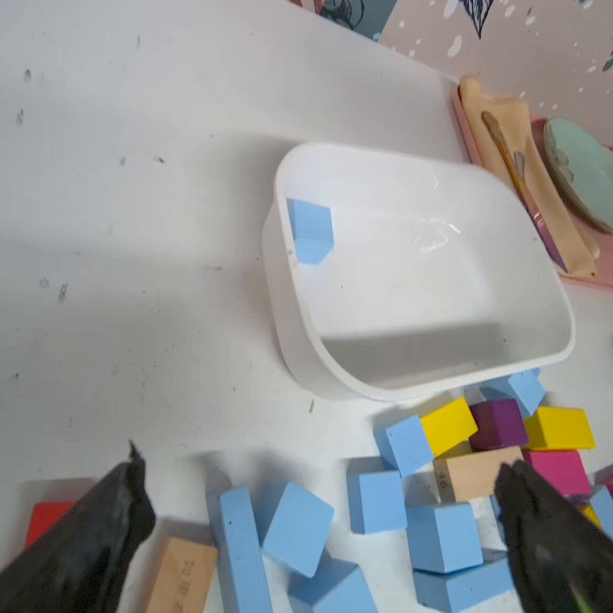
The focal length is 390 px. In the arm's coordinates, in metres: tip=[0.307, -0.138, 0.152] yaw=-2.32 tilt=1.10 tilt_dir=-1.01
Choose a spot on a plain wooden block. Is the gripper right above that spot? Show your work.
Plain wooden block: at (188, 561)
Going straight down, the gripper lands at: (194, 501)
Gap right in the picture ~ -0.002 m
Gap up in the picture ~ -0.023 m
Picture right, in the arm's axes = (cos(yaw), sin(yaw)) = (cos(-2.32), sin(-2.32)) = (-0.681, -0.732)
Picture up, in the arm's axes = (-sin(yaw), cos(yaw)) = (0.732, -0.681)
Move = gap right * picture right + gap up * picture up = -0.002 * (-0.681, -0.732) + (-0.023) * (0.732, -0.681) = (-0.015, 0.017) m
Goal = tip + move = (0.307, -0.138) + (-0.015, 0.017) = (0.292, -0.121) m
Length of the move = sqrt((-0.015)**2 + 0.017**2) = 0.023 m
Lined up (within 0.02 m)? 0.023 >= 0.02, so no
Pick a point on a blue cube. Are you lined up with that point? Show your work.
Blue cube: at (377, 503)
Going straight down, the gripper lands at: (194, 501)
Gap right in the picture ~ 0.101 m
Gap up in the picture ~ 0.000 m
Picture right, in the arm's axes = (cos(yaw), sin(yaw)) = (cos(-2.32), sin(-2.32)) = (-0.681, -0.732)
Picture up, in the arm's axes = (-sin(yaw), cos(yaw)) = (0.732, -0.681)
Move = gap right * picture right + gap up * picture up = 0.101 * (-0.681, -0.732) + 0.000 * (0.732, -0.681) = (-0.069, -0.074) m
Goal = tip + move = (0.307, -0.138) + (-0.069, -0.074) = (0.238, -0.212) m
Length of the move = sqrt((-0.069)**2 + (-0.074)**2) = 0.101 m
Lined up (within 0.02 m)? 0.101 >= 0.02, so no
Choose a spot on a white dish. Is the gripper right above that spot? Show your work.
White dish: at (431, 307)
Going straight down, the gripper lands at: (194, 501)
Gap right in the picture ~ 0.175 m
Gap up in the picture ~ 0.137 m
Picture right, in the arm's axes = (cos(yaw), sin(yaw)) = (cos(-2.32), sin(-2.32)) = (-0.681, -0.732)
Picture up, in the arm's axes = (-sin(yaw), cos(yaw)) = (0.732, -0.681)
Move = gap right * picture right + gap up * picture up = 0.175 * (-0.681, -0.732) + 0.137 * (0.732, -0.681) = (-0.019, -0.221) m
Goal = tip + move = (0.307, -0.138) + (-0.019, -0.221) = (0.288, -0.359) m
Length of the move = sqrt((-0.019)**2 + (-0.221)**2) = 0.222 m
Lined up (within 0.02 m)? 0.222 >= 0.02, so no
